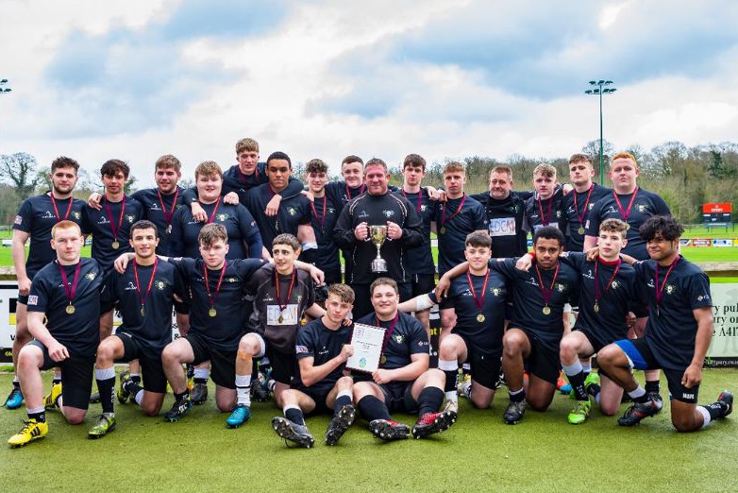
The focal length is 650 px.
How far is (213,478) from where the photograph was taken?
3.75m

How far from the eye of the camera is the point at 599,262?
17.0ft

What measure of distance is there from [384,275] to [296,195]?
47.1 inches

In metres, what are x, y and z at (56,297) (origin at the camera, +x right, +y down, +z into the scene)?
(-2.33, 0.38, 4.80)

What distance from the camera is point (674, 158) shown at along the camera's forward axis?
51906 millimetres

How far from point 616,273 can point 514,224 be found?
1.58m

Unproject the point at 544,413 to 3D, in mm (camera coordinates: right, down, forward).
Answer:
(1407, 1339, 5198)

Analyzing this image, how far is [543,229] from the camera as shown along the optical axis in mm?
5246

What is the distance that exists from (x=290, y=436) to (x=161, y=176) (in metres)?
2.97

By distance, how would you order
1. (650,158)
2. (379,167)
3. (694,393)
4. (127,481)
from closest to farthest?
1. (127,481)
2. (694,393)
3. (379,167)
4. (650,158)

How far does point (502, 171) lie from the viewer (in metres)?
6.53

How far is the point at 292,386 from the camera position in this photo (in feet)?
16.4

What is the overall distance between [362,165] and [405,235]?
118 cm

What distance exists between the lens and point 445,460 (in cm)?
400

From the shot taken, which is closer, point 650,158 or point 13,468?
point 13,468

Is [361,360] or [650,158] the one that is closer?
[361,360]

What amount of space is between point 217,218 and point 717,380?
16.3 feet

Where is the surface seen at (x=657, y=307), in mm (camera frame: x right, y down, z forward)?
(2118, 447, 4753)

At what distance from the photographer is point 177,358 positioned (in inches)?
197

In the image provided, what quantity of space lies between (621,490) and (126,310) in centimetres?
375

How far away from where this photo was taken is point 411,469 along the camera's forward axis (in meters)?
3.81

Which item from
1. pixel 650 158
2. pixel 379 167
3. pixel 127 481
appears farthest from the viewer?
pixel 650 158

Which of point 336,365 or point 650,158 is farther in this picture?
point 650,158
